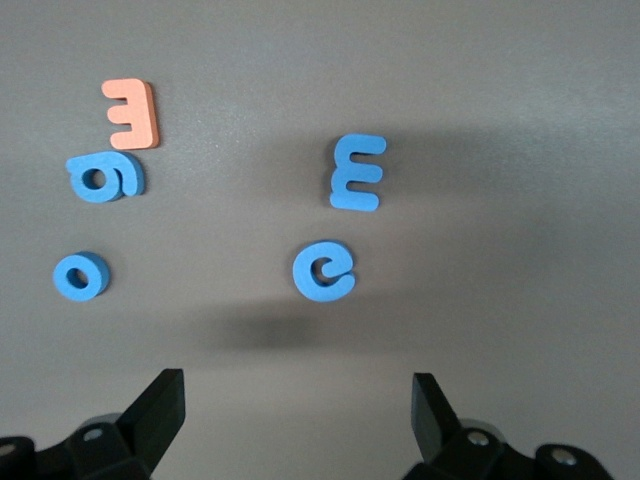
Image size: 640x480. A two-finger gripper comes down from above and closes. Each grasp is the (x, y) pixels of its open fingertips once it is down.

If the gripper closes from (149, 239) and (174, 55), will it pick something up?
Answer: No

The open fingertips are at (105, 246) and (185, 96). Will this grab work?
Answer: No

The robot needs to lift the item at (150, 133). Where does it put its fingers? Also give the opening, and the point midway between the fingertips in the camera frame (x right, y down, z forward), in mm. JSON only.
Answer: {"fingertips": [[80, 221], [161, 60]], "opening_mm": 90, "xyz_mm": [-99, -49, 187]}

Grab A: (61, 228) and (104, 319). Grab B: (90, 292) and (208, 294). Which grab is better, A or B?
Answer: A

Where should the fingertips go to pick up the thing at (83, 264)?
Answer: [[58, 235], [108, 313]]

